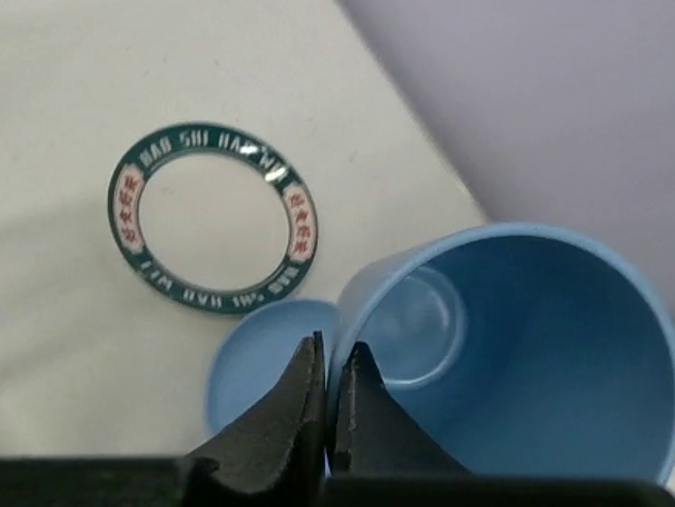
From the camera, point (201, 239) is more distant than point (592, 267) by 43.6 centimeters.
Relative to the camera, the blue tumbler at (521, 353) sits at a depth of 19.8 centimeters.
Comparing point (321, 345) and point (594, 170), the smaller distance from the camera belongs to point (321, 345).
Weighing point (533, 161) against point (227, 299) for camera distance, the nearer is point (227, 299).
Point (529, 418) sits 18.6 centimeters from the camera.
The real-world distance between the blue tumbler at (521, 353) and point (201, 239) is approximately 43.1 centimeters.
